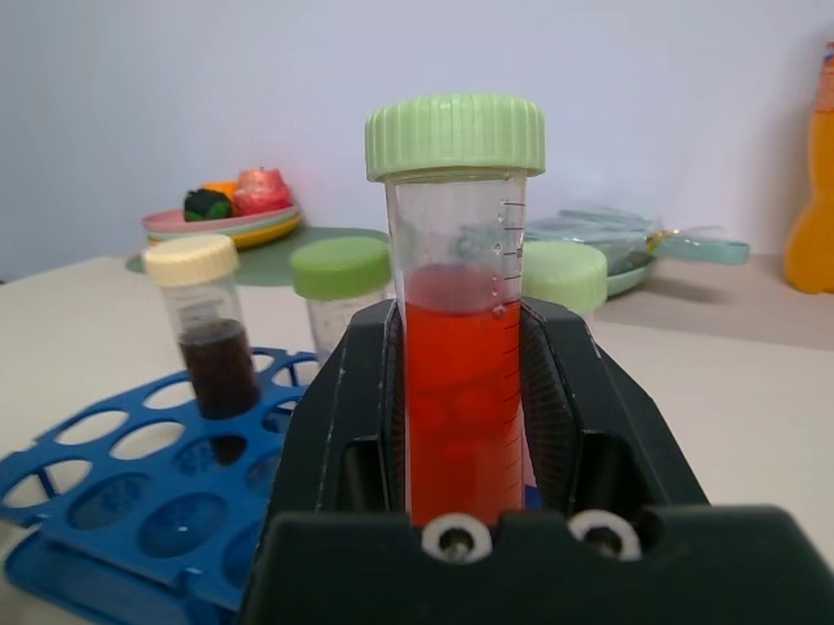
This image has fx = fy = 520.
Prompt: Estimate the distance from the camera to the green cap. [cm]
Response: 7.7cm

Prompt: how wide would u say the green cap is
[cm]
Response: 1.1cm

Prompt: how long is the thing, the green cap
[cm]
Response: 3.0cm

